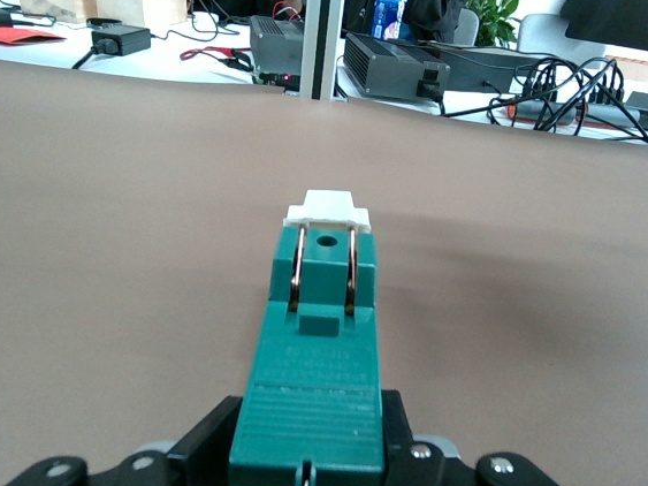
(1) delta depth the spot at (333,30) vs the spot at (175,283)? Report lengths in meters. Tell me briefly.
Solution: Close to 0.267m.
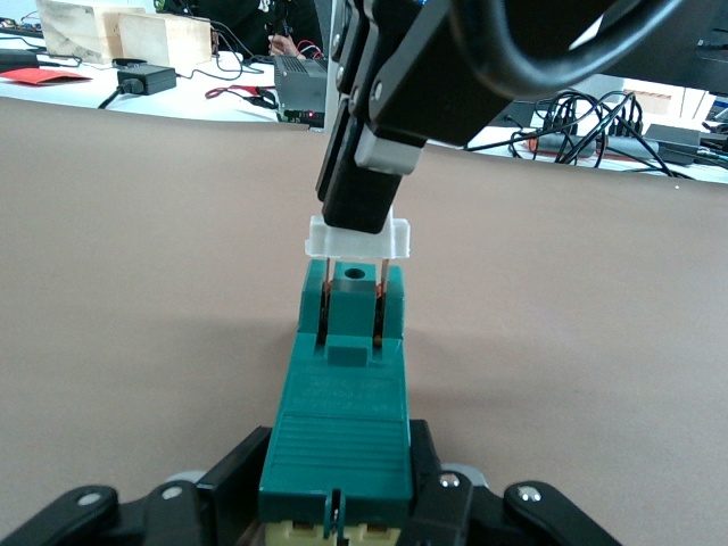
(2) delta depth the spot at (382,168) vs the spot at (546,38)? Report lengths in meters. Tell me briefly.
Solution: Close to 0.042m.
